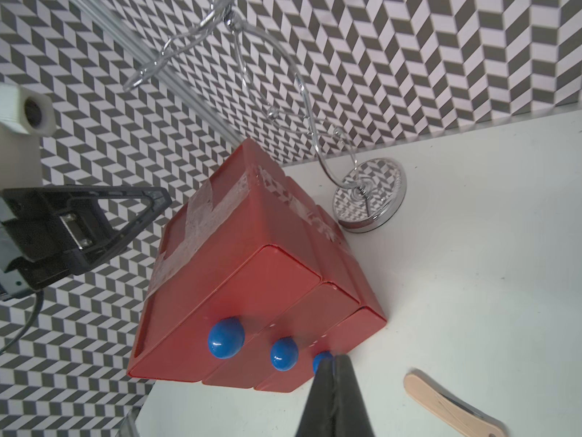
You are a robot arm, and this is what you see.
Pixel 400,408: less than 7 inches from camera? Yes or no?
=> no
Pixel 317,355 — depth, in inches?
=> 12.6 inches
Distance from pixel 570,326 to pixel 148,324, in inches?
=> 16.1 inches
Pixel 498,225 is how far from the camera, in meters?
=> 0.291 meters
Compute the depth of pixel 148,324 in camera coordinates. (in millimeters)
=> 257 millimeters
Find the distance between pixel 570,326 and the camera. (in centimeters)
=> 20.6 centimeters
